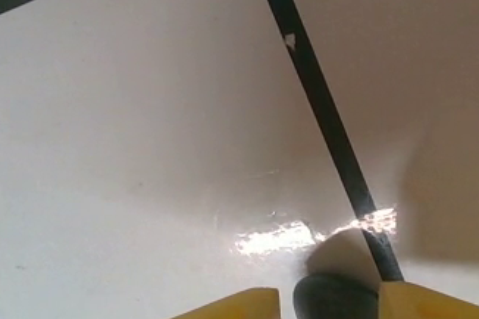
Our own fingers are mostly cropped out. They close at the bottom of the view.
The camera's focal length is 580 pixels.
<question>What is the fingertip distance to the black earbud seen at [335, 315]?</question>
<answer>0.9 cm</answer>
